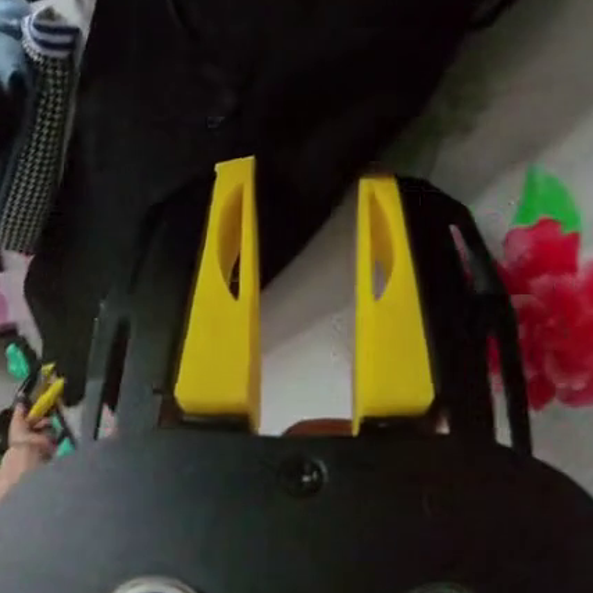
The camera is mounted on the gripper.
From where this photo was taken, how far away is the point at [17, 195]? 0.503 metres
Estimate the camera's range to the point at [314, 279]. 0.227 metres
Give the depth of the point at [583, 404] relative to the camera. 0.145 metres
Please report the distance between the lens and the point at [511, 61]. 0.121 metres
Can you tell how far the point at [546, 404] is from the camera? 0.157 metres
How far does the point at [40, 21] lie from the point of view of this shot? 0.341 metres
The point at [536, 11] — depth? 0.107 metres
